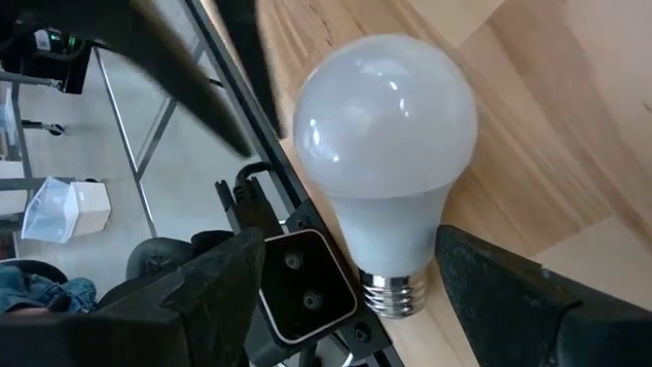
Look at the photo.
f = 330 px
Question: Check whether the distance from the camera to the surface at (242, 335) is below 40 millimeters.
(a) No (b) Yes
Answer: a

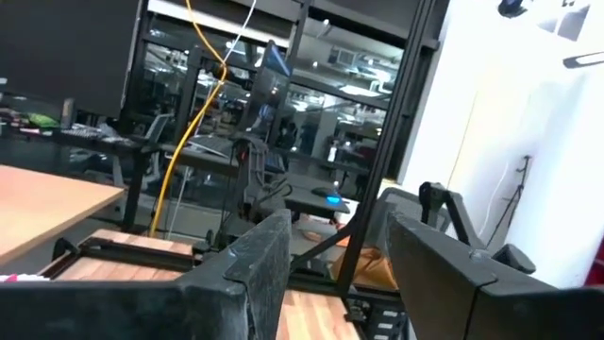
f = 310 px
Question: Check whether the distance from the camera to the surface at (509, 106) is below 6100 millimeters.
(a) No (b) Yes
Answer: b

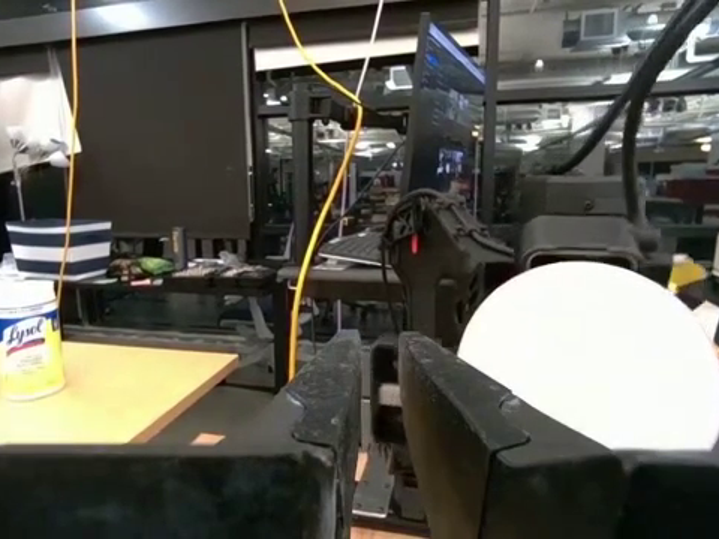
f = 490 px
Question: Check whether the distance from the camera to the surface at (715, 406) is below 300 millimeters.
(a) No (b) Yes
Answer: b

